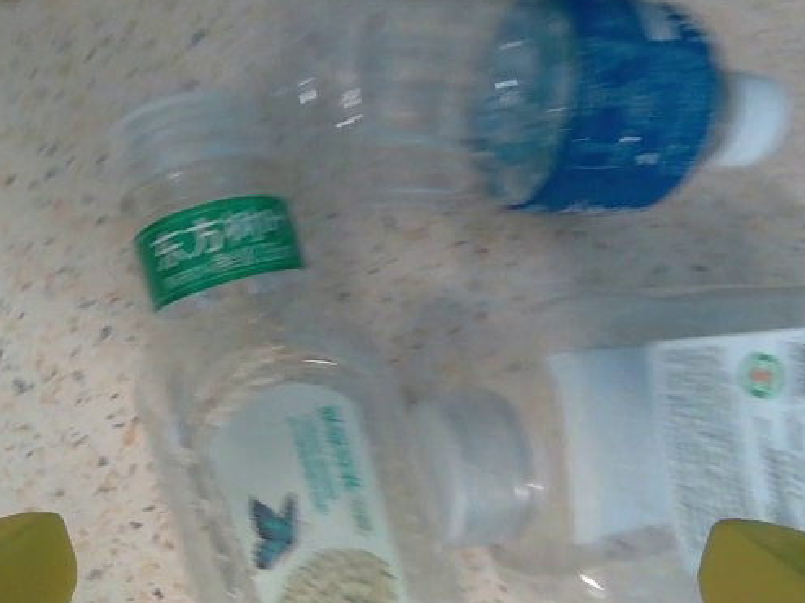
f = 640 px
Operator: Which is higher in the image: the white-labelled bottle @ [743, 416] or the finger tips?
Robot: The white-labelled bottle @ [743, 416].
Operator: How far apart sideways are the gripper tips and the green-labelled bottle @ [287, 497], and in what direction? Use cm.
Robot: 2cm left.
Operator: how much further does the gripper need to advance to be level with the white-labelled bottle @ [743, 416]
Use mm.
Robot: 74mm.
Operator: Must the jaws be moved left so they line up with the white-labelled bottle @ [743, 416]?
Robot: Nope.
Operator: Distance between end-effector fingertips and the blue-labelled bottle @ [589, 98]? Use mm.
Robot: 121mm.
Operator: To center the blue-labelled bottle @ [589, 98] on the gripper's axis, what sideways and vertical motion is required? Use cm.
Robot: 5cm right; 5cm up.
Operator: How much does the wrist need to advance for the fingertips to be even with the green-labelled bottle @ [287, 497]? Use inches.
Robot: 1in.
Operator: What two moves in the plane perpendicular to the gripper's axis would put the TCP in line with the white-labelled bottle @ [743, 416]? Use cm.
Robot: 10cm right; 3cm down.
